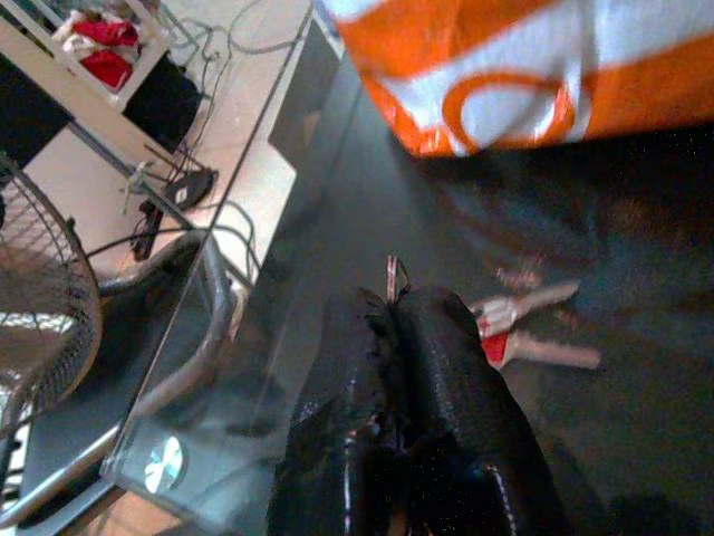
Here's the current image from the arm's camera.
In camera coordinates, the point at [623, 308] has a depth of 6.8 in.
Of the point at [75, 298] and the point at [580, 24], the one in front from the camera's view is the point at [580, 24].
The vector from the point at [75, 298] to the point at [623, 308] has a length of 18.6 in.
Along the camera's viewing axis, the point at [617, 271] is 7.1 in out.
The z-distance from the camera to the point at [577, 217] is 7.9 in.
